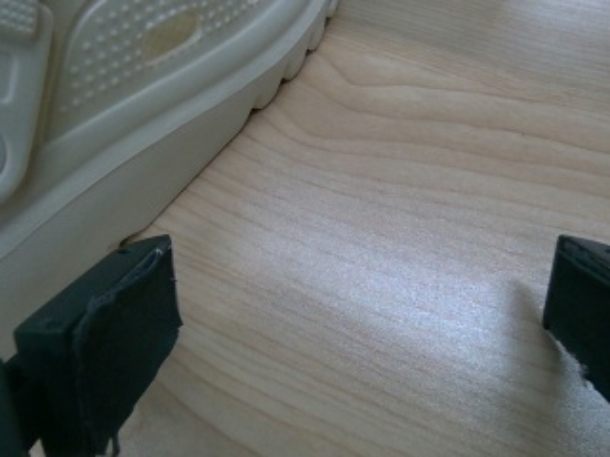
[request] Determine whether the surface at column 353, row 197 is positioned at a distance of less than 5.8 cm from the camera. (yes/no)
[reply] No.
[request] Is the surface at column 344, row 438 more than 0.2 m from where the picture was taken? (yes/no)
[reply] No.
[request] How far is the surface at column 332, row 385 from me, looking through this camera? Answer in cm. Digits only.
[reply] 10
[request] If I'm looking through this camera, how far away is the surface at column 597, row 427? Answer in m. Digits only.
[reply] 0.09
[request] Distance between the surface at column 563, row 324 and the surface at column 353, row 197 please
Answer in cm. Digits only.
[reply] 6
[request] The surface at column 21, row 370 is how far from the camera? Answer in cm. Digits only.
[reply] 6
